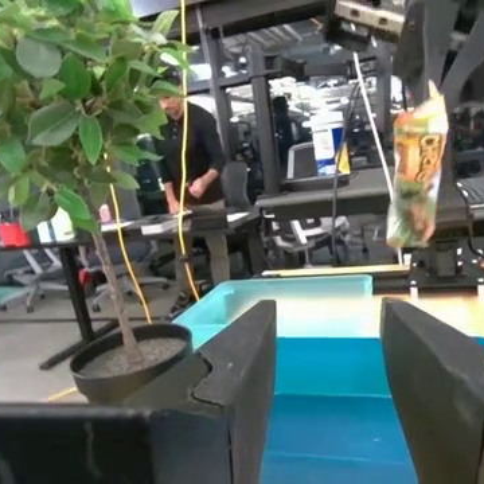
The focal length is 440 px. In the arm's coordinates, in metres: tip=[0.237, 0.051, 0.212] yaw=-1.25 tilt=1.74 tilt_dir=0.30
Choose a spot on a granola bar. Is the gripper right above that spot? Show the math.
Granola bar: pixel (418, 162)
Going straight down, the gripper lands: below the picture
Gap right in the picture ≈ 0.066 m
Gap up in the picture ≈ 0.146 m
Picture right, in the arm's axes = (cos(yaw), sin(yaw)) = (cos(-1.25), sin(-1.25)) = (0.315, -0.949)
Picture up, in the arm's axes = (-sin(yaw), cos(yaw)) = (0.949, 0.315)
Move = gap right × picture right + gap up × picture up = 0.066 × (0.315, -0.949) + 0.146 × (0.949, 0.315) = (0.159, -0.017) m
New position = tip + move = (0.237, 0.051) + (0.159, -0.017) = (0.396, 0.034) m
Distance to move = √(0.159² + (-0.017)²) = 0.160 m
Lined up (within 0.02 m)? 0.160 ≥ 0.02, so no
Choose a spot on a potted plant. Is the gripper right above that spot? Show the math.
Potted plant: pixel (31, 149)
Going straight down, the gripper lands: below the picture
Gap right in the picture ≈ -0.192 m
Gap up in the picture ≈ 0.215 m
Picture right, in the arm's axes = (cos(yaw), sin(yaw)) = (cos(-1.25), sin(-1.25)) = (0.315, -0.949)
Picture up, in the arm's axes = (-sin(yaw), cos(yaw)) = (0.949, 0.315)
Move = gap right × picture right + gap up × picture up = -0.192 × (0.315, -0.949) + 0.215 × (0.949, 0.315) = (0.144, 0.250) m
New position = tip + move = (0.237, 0.051) + (0.144, 0.250) = (0.381, 0.301) m
Distance to move = √(0.144² + 0.250²) = 0.289 m
Lined up (within 0.02 m)? 0.289 ≥ 0.02, so no
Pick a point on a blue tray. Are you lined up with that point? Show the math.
Blue tray: pixel (326, 383)
Going straight down, the gripper lands: below the picture
Gap right in the picture ≈ 0.009 m
Gap up in the picture ≈ 0.353 m
Picture right, in the arm's axes = (cos(yaw), sin(yaw)) = (cos(-1.25), sin(-1.25)) = (0.315, -0.949)
Picture up, in the arm's axes = (-sin(yaw), cos(yaw)) = (0.949, 0.315)
Move = gap right × picture right + gap up × picture up = 0.009 × (0.315, -0.949) + 0.353 × (0.949, 0.315) = (0.338, 0.103) m
New position = tip + move = (0.237, 0.051) + (0.338, 0.103) = (0.575, 0.154) m
Distance to move = √(0.338² + 0.103²) = 0.353 m
Lined up (within 0.02 m)? 0.353 ≥ 0.02, so no
